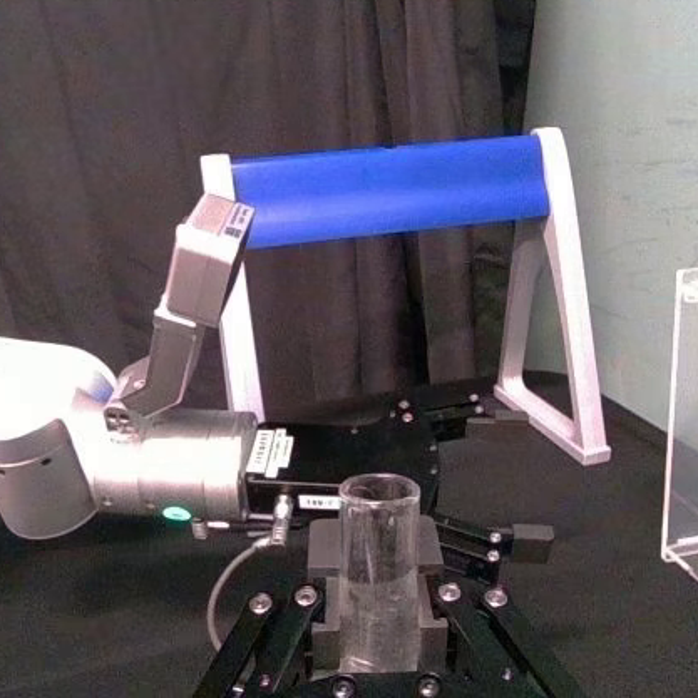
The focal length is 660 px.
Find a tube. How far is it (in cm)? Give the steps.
Location: (377, 539)
Edge pixels: (338, 574), (419, 574)
Span in pixels = 419 - 338 = 81 px
Actual span: about 1.8 cm
Depth = focal length * actual span / span in pixels = 660 * 1.8 / 81 = 14.7 cm
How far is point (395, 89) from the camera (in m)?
0.939
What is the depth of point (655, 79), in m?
0.940
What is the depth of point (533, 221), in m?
0.573
